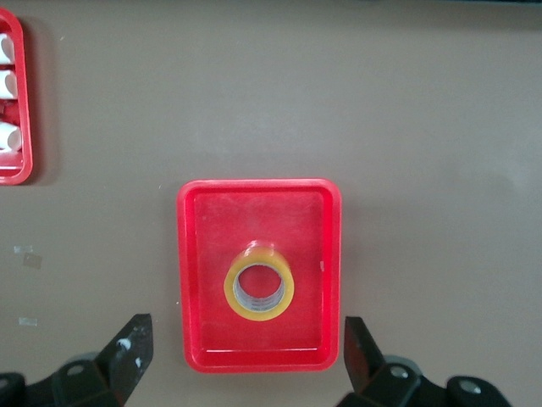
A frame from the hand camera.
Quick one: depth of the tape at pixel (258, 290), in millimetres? 575 mm
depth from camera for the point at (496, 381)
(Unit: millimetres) 602 mm
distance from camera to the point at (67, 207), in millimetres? 552 mm
